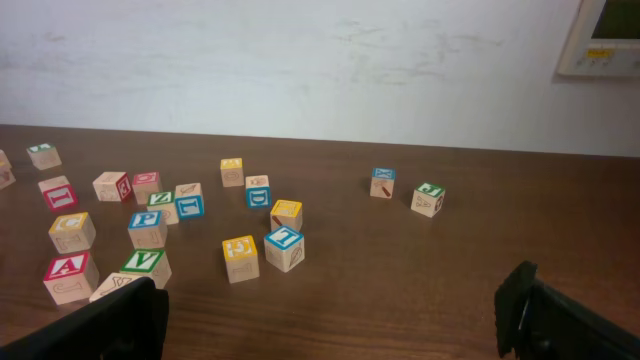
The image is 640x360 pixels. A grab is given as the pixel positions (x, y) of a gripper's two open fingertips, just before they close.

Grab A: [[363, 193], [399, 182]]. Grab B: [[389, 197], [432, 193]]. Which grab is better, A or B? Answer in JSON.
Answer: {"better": "A", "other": "slips"}

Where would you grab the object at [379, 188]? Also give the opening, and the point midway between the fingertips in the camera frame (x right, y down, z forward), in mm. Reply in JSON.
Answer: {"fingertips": [[363, 186], [399, 189]], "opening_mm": 52, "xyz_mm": [93, 13, 468]}

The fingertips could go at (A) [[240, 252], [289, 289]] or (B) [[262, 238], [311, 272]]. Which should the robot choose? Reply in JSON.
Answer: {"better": "B", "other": "slips"}

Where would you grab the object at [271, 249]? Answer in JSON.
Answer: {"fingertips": [[267, 270], [305, 244]]}

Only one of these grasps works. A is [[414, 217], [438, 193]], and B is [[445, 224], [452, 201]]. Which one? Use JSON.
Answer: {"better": "A", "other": "slips"}

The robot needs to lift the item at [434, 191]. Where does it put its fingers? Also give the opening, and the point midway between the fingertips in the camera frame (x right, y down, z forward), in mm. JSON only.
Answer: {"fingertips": [[409, 197], [446, 212]], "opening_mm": 53, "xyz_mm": [146, 35, 432]}

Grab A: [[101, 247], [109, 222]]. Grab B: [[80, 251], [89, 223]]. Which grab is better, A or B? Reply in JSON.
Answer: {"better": "B", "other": "slips"}

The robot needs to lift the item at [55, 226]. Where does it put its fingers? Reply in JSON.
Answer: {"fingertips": [[49, 242], [102, 234]]}

